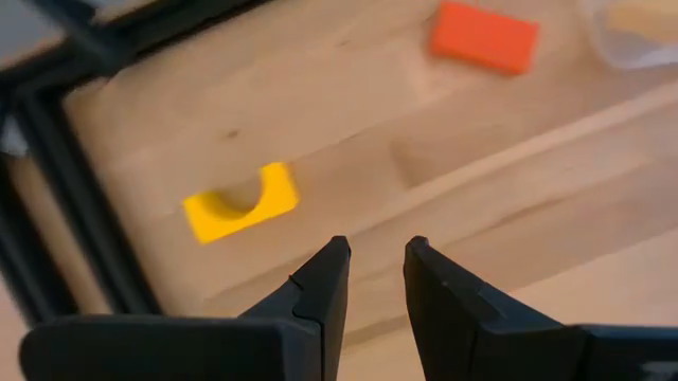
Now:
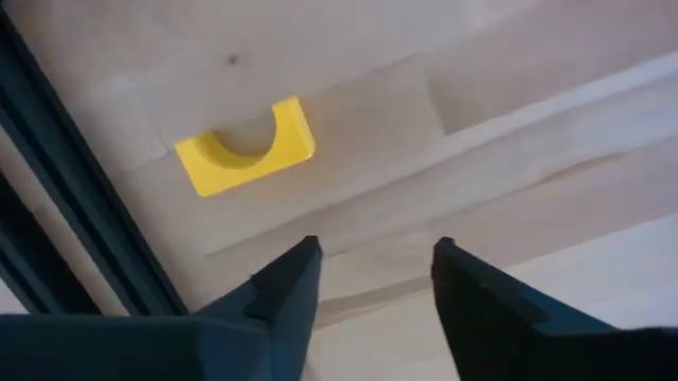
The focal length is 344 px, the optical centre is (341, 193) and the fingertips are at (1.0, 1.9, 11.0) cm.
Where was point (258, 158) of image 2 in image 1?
[250, 210]
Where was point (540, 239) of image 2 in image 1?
[502, 277]
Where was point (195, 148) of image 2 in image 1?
[198, 203]
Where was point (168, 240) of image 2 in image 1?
[172, 288]
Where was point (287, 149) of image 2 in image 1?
[273, 202]
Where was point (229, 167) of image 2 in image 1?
[226, 219]
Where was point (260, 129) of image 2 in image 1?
[250, 189]
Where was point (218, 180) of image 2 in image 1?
[217, 229]
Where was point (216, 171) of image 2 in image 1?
[215, 222]
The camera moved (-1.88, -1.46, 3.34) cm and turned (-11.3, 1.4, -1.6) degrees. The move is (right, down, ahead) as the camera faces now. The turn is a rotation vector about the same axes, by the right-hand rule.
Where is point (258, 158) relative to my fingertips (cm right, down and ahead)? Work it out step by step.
Same point in image 1: (250, 210)
Lens distortion: small
With the camera's turn undone = (250, 210) rotated by (11.3, -1.4, 1.6) degrees = (240, 139)
Disparity in y = 139 - 158 = -19 px
Pixels from centre = 139 - 193 = -54 px
Depth = (focal length × move down - pixels from centre × move ahead) / disparity = (344 × (-1.46) - (-54) × 3.34) / (-19) = (-502.24 - (-180.36)) / (-19) = -321.88 / (-19) = 16.9 cm
Right of the camera = (x - centre x) × depth / focal length = (258 - 341) × 16.9 / 344 = -4.1 cm
Down from the camera = (y - centre y) × depth / focal length = (158 - 193) × 16.9 / 344 = -1.7 cm
From the fingertips = (right, down, depth) - fingertips = (-4.1, -1.7, 16.9) - (1.0, 1.9, 11.0) = (-5.1, -3.6, 5.9) cm
Is that point where the fingertips would close? no
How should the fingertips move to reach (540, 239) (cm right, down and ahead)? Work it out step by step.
Same point in image 1: (502, 277)
Lens distortion: small
With the camera's turn undone = (502, 277) rotated by (11.3, -1.4, 1.6) degrees = (486, 211)
Disparity in x = 486 - 540 = -54 px
Pixels from centre = 486 - 341 = 145 px
Depth = (focal length × move right - pixels from centre × move ahead) / disparity = (344 × (-1.88) - 145 × 3.34) / (-54) = (-646.72 - 484.3) / (-54) = -1131.02 / (-54) = 20.9 cm
Right of the camera = (x - centre x) × depth / focal length = (540 - 341) × 20.9 / 344 = 12.1 cm
Down from the camera = (y - centre y) × depth / focal length = (239 - 193) × 20.9 / 344 = 2.8 cm
From the fingertips = (right, down, depth) - fingertips = (12.1, 2.8, 20.9) - (1.0, 1.9, 11.0) = (11.1, 0.9, 9.9) cm
Is that point where the fingertips would close? no
